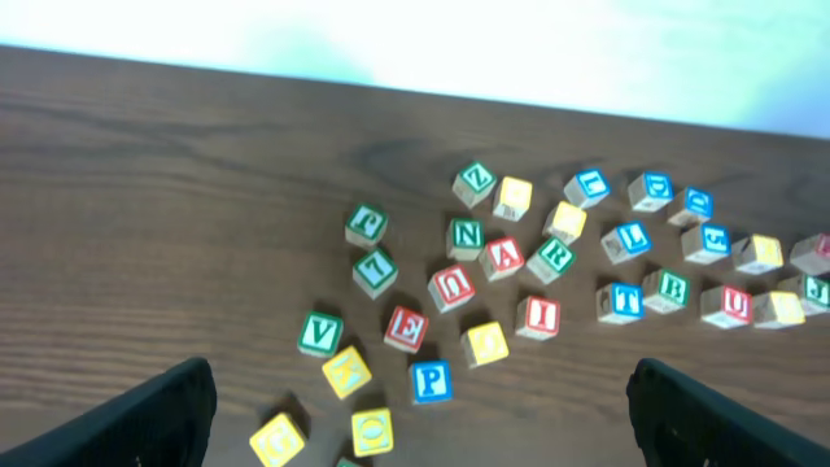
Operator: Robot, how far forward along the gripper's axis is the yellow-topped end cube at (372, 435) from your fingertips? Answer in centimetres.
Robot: 15.0 cm
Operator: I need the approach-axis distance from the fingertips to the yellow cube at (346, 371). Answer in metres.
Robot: 0.183 m
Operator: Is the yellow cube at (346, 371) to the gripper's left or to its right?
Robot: left
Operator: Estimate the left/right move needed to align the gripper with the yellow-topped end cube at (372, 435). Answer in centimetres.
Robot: 3.4 cm left
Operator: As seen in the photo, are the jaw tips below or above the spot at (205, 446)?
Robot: above
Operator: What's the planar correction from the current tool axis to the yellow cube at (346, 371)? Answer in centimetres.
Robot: 5.6 cm left, 17.5 cm down
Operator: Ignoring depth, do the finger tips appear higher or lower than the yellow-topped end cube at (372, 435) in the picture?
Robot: higher
